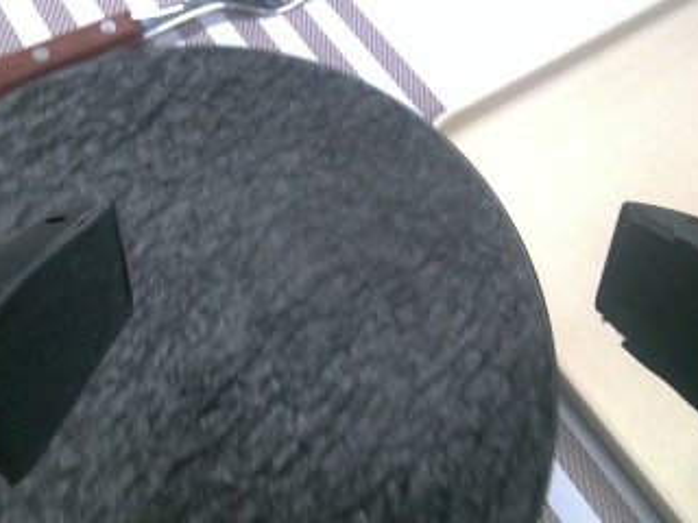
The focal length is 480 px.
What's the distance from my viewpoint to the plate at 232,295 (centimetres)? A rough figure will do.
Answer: around 15 centimetres
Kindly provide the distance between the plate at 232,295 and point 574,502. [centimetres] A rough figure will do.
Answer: around 13 centimetres
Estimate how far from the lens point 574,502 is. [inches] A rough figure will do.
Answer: around 6 inches
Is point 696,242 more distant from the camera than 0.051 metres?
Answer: yes
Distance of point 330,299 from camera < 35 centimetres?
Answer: yes
